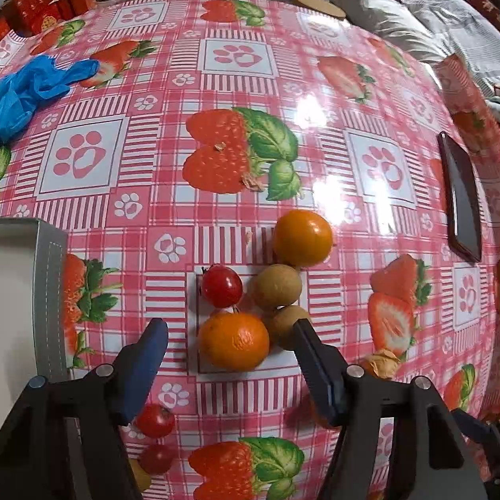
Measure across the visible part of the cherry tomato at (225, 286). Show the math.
Actual size ≈ 2.3 cm
Edges: (201, 286), (242, 286)
Size in the image = 242 - 201 = 41 px
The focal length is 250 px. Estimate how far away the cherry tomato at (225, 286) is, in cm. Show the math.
Distance = focal length * actual size / size in the image = 250 * 2.3 / 41 = 14.0 cm
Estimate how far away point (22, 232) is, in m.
0.12
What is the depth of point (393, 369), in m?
0.13
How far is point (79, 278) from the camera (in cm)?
14.0
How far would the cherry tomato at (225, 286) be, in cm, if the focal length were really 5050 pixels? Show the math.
Distance = focal length * actual size / size in the image = 5050 * 2.3 / 41 = 283.3 cm
